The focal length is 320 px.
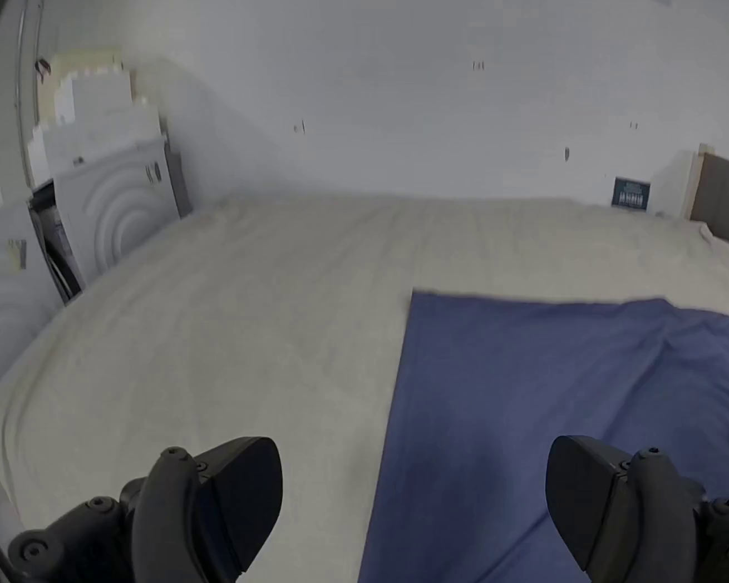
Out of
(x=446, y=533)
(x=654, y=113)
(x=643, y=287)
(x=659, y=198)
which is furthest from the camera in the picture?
(x=659, y=198)

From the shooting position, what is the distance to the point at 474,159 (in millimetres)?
998

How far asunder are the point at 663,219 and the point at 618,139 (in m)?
0.343

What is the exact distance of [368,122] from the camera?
1016 millimetres

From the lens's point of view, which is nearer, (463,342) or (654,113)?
(463,342)

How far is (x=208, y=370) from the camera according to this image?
1.338 ft

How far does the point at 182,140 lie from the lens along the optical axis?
3.917ft

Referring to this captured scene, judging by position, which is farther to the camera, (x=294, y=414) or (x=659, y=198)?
(x=659, y=198)

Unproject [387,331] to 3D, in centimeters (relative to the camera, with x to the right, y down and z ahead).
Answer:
(3.2, 5.6, 44.1)

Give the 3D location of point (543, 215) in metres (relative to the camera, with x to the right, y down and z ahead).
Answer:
(0.522, -0.232, 0.811)

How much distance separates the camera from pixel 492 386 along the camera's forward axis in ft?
1.103

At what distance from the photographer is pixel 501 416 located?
0.985 ft

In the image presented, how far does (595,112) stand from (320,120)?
1.002 meters

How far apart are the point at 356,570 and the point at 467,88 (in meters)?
1.190

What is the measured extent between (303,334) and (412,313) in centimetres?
16.5

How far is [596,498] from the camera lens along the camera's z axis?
5.6 cm

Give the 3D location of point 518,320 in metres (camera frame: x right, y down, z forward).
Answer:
(0.226, 0.044, 0.426)

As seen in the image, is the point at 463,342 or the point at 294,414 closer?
the point at 294,414

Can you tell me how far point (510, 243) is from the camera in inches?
25.65

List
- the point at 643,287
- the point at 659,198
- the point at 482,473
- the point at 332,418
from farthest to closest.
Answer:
the point at 659,198
the point at 643,287
the point at 332,418
the point at 482,473

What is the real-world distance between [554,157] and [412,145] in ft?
1.694

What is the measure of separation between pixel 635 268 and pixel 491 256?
13.43 inches

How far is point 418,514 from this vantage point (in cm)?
22.8
